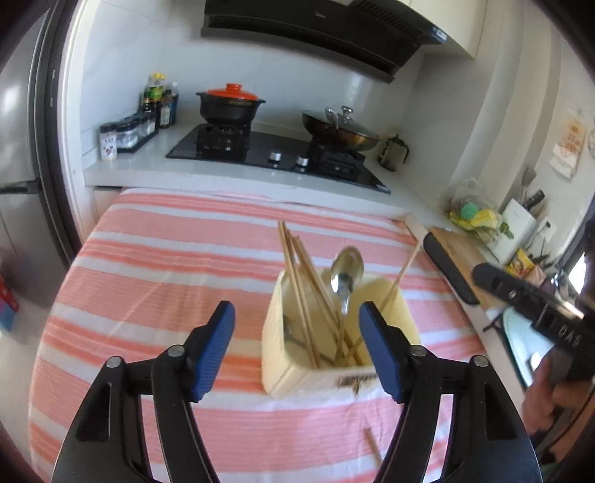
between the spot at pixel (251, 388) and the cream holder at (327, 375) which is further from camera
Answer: spot at pixel (251, 388)
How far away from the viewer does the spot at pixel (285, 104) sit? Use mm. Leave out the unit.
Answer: 912
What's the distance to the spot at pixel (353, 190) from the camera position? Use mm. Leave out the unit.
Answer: 676
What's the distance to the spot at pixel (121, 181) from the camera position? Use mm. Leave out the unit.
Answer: 460
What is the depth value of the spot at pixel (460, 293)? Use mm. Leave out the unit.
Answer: 459
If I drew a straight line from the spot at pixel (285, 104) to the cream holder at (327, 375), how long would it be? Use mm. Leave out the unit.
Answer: 1060
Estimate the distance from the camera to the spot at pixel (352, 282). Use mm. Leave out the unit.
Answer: 247
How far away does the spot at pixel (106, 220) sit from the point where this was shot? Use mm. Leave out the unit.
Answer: 374
